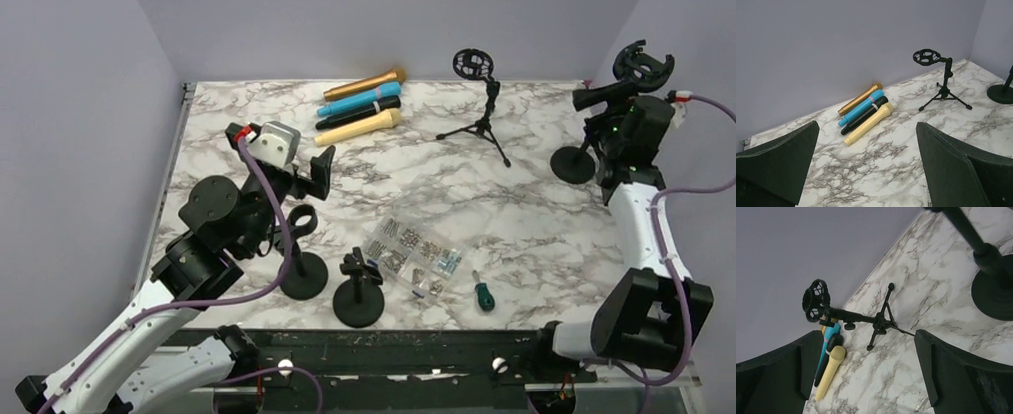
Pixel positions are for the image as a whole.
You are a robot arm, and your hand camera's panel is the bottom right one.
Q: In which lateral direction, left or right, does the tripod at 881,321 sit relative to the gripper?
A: Right.
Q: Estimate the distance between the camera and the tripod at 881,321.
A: 0.38 m.
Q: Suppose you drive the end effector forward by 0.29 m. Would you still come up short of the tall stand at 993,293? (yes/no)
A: No.
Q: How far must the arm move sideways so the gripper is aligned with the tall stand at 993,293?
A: 0.20 m to the right.
